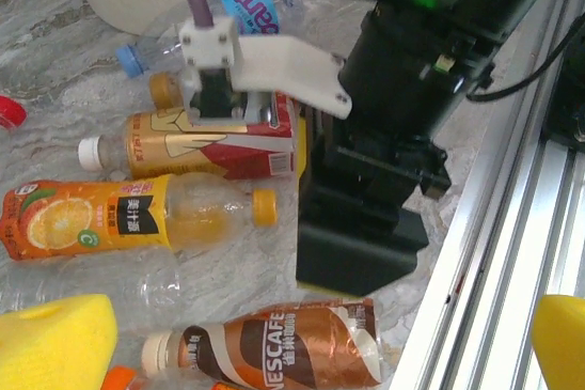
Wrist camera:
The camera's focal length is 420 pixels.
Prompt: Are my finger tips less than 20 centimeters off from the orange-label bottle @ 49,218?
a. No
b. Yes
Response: a.

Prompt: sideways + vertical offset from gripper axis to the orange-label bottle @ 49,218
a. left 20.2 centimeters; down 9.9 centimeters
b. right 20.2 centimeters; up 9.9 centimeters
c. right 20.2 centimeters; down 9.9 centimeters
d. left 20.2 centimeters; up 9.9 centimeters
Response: a.

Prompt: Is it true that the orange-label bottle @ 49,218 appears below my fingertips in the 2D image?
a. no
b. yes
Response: a.

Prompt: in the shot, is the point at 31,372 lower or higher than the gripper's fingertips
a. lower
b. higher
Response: a.

